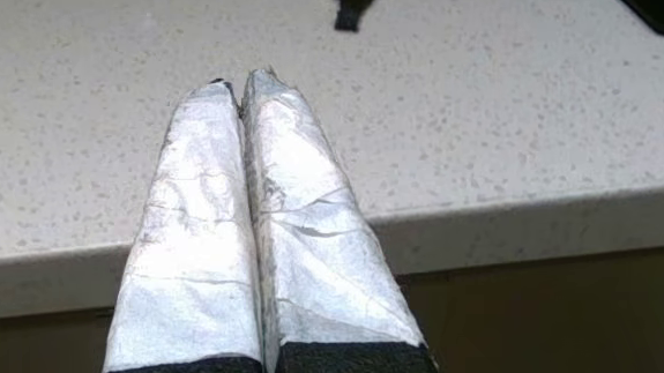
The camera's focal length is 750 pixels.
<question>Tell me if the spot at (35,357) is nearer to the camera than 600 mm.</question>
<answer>yes</answer>
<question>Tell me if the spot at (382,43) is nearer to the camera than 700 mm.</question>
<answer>yes</answer>
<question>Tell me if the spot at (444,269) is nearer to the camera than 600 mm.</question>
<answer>yes</answer>
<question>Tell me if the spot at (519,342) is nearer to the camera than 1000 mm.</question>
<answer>yes</answer>
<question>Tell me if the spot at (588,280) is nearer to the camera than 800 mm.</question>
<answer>yes</answer>
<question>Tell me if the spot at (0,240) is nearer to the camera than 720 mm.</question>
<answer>yes</answer>
